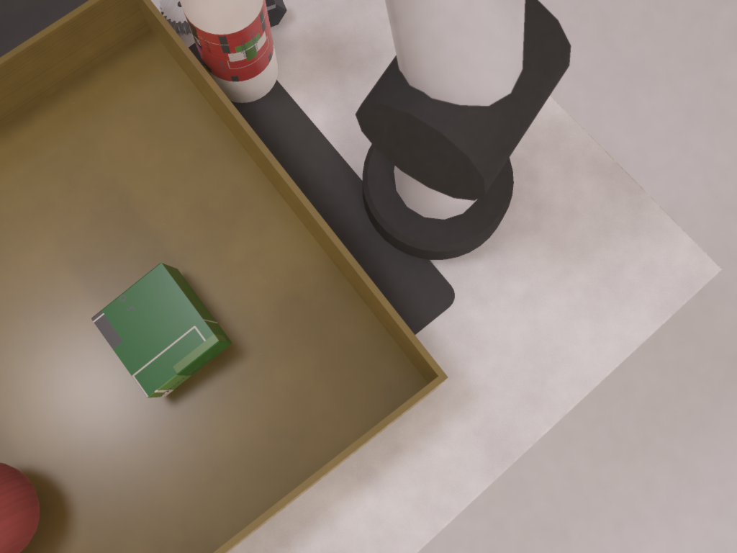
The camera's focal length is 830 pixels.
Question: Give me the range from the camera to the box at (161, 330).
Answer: around 62.4 cm

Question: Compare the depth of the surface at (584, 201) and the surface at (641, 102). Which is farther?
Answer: the surface at (641, 102)

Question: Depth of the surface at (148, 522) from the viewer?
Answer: around 63.3 cm

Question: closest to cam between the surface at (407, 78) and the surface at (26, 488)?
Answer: the surface at (407, 78)

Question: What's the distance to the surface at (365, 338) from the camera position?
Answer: around 66.7 cm

